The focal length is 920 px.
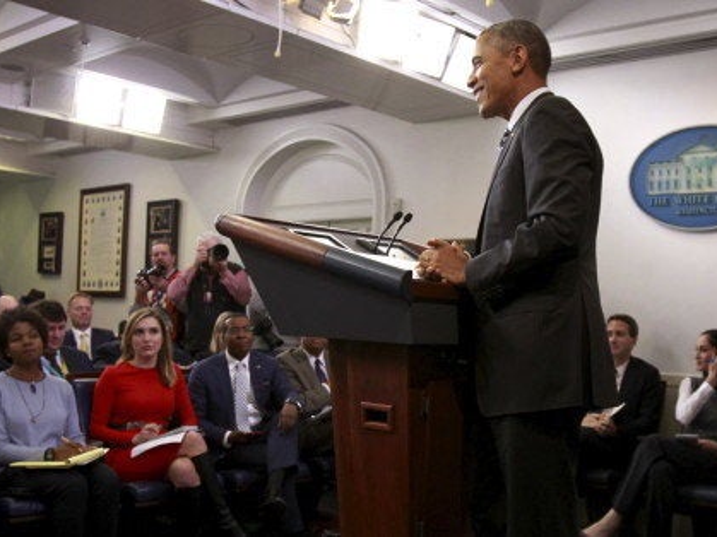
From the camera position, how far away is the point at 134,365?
3984 millimetres

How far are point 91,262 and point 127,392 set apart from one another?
528cm

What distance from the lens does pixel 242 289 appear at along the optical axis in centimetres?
566

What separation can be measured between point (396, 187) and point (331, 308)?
16.6 ft

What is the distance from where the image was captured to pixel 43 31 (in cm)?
545

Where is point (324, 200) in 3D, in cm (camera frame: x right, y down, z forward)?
(-27, -53, 724)

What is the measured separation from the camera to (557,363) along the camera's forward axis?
150 cm

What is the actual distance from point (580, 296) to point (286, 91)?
18.5 ft

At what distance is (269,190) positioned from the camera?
300 inches

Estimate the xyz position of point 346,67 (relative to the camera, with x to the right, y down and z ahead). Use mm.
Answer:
(-68, -1124, 5149)

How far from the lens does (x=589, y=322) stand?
155 centimetres

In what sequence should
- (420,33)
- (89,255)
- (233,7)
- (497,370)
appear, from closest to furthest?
1. (497,370)
2. (233,7)
3. (420,33)
4. (89,255)

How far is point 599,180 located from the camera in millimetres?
1615

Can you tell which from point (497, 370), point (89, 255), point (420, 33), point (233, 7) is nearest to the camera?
point (497, 370)

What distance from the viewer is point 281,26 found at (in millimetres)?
4537

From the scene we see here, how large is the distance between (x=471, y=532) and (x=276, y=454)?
2669 millimetres

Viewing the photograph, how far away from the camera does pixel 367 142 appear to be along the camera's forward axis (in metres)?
6.74

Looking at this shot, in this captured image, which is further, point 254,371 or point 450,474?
point 254,371

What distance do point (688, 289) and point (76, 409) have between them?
3.37m

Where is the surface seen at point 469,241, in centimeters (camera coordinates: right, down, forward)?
(71, -17, 593)

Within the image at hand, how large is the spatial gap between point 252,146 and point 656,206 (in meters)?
3.49

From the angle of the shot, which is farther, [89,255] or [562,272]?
[89,255]
